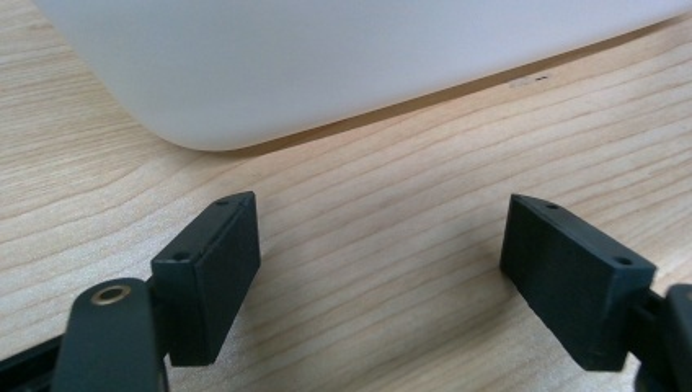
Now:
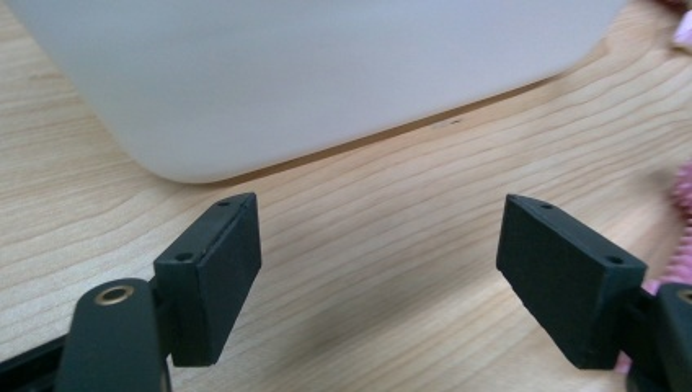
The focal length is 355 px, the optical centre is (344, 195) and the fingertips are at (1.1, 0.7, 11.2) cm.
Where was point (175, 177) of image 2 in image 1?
[189, 144]
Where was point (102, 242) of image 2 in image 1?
[99, 223]
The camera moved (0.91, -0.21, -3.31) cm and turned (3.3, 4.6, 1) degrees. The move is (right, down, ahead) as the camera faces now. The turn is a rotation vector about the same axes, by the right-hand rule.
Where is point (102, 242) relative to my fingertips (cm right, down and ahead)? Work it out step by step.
Same point in image 1: (99, 223)
Lens distortion: small
Corrected for the turn = (99, 223) rotated by (-3.3, -4.6, -1) degrees = (53, 251)
Disparity in x = 53 − 102 = -49 px
Pixels from centre = 53 − 344 = -291 px
Depth = (focal length × move right − pixels from centre × move ahead) / disparity = (355 × 0.91 − (-291) × (-3.31)) / (-49) = (323.05 − 963.21) / (-49) = -640.16 / (-49) = 13.1 cm
Right of the camera ≈ -9.1 cm
Down from the camera ≈ 1.8 cm
Offset = (right, down, depth) − fingertips = (-9.1, 1.8, 13.1) − (1.1, 0.7, 11.2) = (-10.2, 1.1, 1.9) cm
Between the fingers? no
